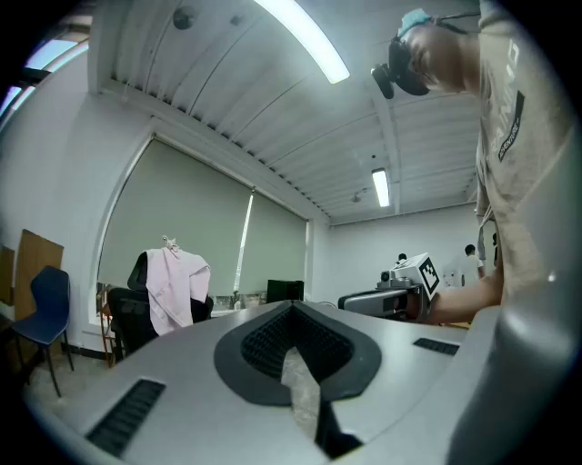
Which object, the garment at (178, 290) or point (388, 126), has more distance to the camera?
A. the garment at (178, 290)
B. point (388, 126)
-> B. point (388, 126)
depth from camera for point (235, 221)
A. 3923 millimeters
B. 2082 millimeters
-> B. 2082 millimeters
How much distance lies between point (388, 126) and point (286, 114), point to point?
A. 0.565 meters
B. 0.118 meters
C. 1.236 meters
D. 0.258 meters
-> C. 1.236 meters
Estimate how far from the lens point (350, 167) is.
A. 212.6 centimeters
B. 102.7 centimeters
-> A. 212.6 centimeters
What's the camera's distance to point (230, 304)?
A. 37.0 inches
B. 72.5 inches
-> B. 72.5 inches
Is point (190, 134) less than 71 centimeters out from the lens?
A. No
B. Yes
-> A. No
